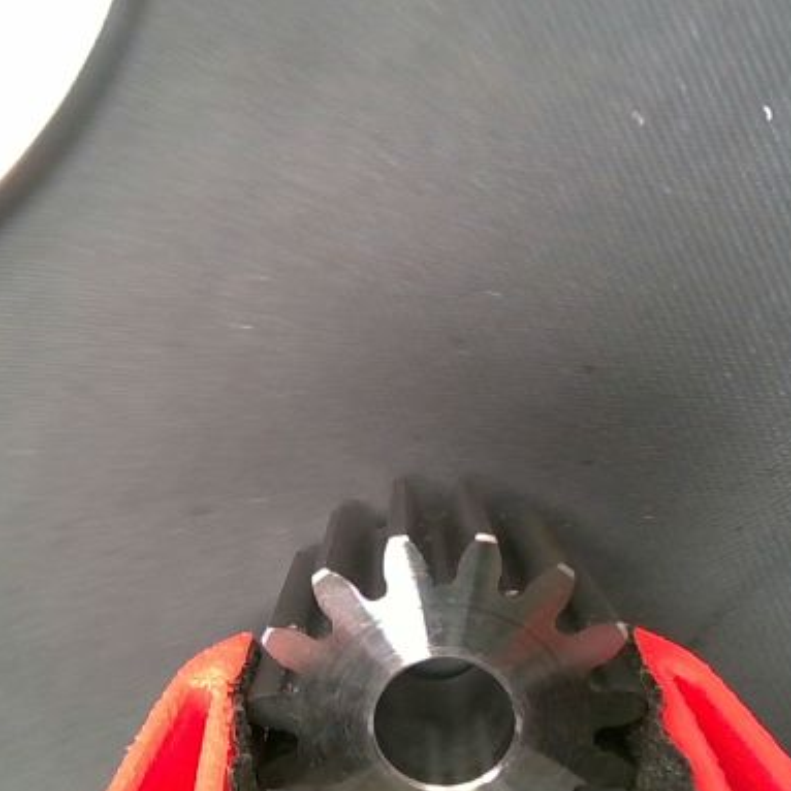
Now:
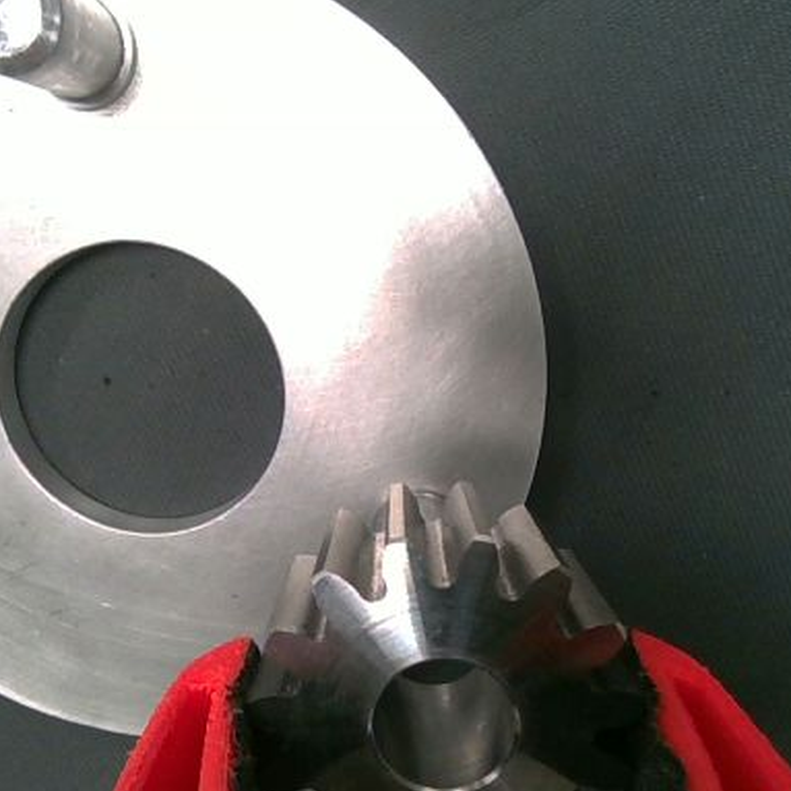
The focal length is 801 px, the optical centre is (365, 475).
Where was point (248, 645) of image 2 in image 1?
on the gripper
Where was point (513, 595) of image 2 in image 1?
on the gripper
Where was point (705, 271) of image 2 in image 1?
out of view
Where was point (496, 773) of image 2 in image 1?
moved
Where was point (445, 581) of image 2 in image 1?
moved
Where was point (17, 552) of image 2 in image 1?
out of view
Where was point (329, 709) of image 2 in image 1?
moved
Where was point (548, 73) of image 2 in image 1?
out of view
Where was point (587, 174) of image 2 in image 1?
out of view
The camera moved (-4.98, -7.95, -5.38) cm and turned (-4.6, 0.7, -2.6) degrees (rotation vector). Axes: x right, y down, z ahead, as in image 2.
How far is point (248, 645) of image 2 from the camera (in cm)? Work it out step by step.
In image 1: it moves with the camera, so can't triangulate
Estimated depth ≈ 9.0 cm
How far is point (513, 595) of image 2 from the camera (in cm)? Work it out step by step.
In image 1: it moves with the camera, so can't triangulate
Estimated depth ≈ 8.0 cm
